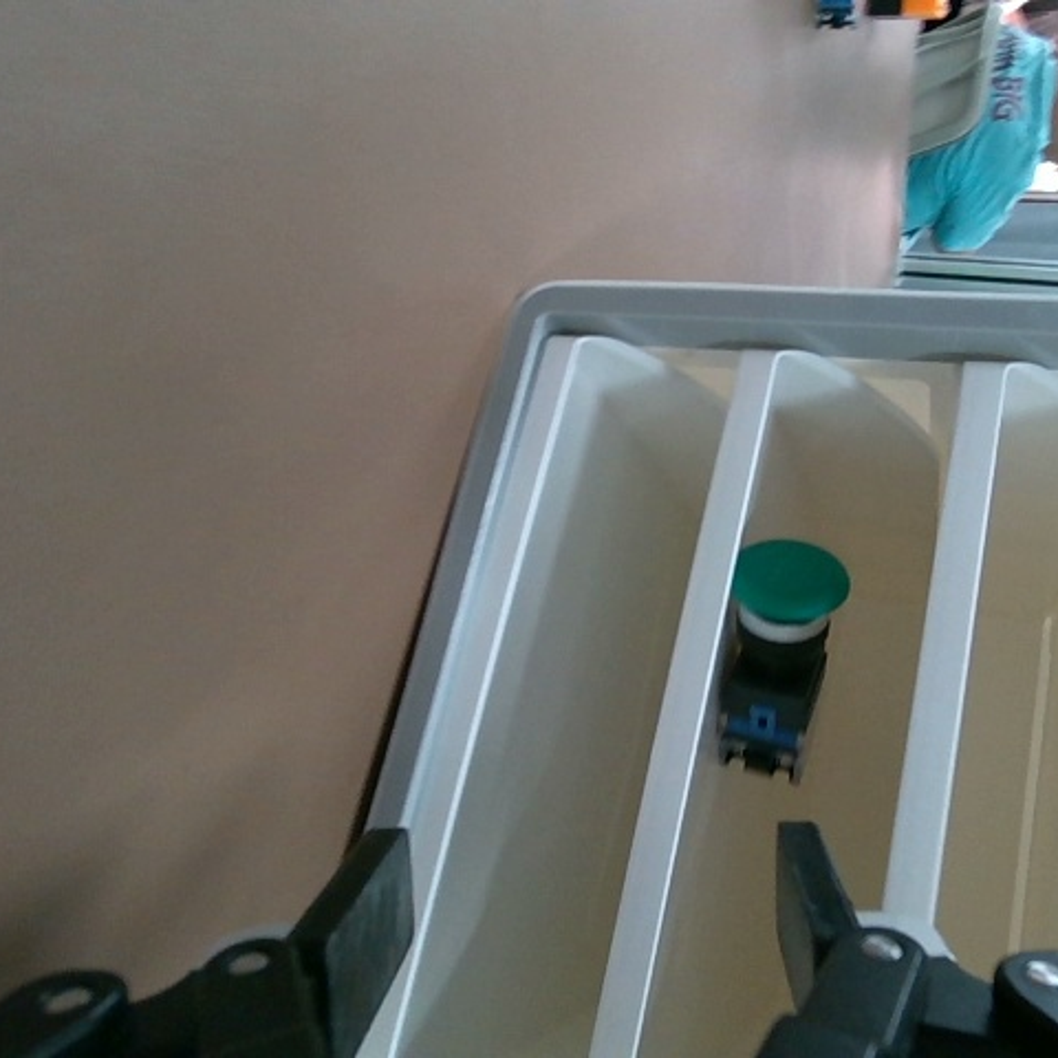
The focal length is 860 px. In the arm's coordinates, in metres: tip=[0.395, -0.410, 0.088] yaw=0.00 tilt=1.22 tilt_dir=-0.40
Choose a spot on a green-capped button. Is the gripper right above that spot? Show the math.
Green-capped button: at (785, 655)
Where the gripper would land: (213, 746)
Error right in the image: about 0.115 m
Error up in the image: about -0.024 m, ignoring height (the point only appears above the landing spot because of the viewpoint)
Image right, in the arm's axes = (cos(yaw), sin(yaw)) = (cos(0.00), sin(0.00)) = (1.000, 0.000)
Image up, in the arm's axes = (-sin(yaw), cos(yaw)) = (0.000, 1.000)
Move = error right * image right + error up * image up = 0.115 * (1.000, 0.000) + (-0.024) * (0.000, 1.000) = (0.115, -0.024) m
New position = tip + move = (0.395, -0.410) + (0.115, -0.024) = (0.510, -0.434) m
Distance to move = sqrt(0.115^2 + (-0.024)^2) = 0.117 m
Lined up (within 0.02 m)? 0.117 >= 0.02, so no
